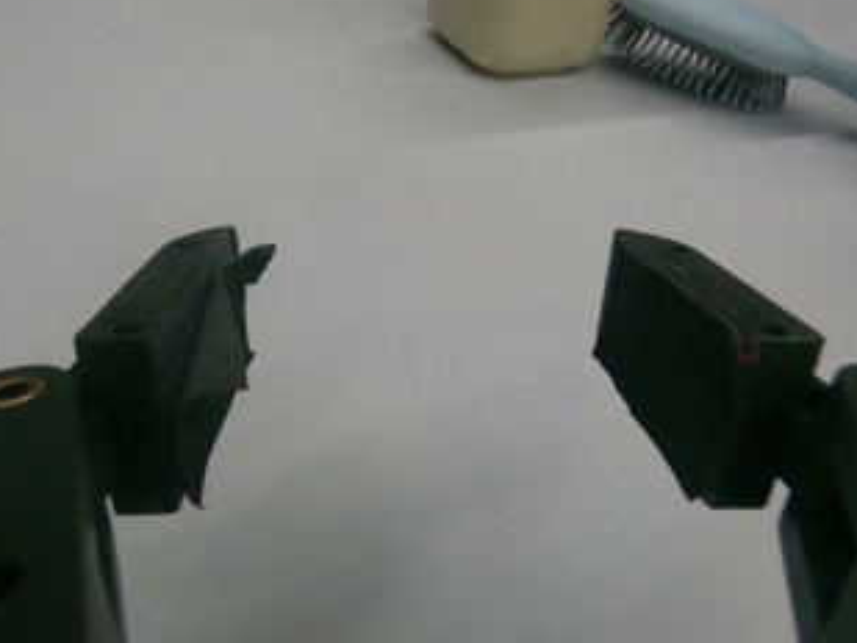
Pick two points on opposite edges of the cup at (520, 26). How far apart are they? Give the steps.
Physical size ~ 9.0 cm
Edges: (434, 26), (606, 26)
Size in the image = 606 - 434 = 172 px
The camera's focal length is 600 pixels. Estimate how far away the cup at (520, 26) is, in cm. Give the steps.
Distance from the camera = focal length * physical size / size in the image = 600 * 9.0 / 172 = 31.4 cm
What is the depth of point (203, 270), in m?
0.093
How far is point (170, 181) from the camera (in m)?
0.219
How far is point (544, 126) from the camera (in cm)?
28.7
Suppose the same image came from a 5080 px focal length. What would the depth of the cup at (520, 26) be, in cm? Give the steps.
Distance from the camera = focal length * physical size / size in the image = 5080 * 9.0 / 172 = 265.8 cm
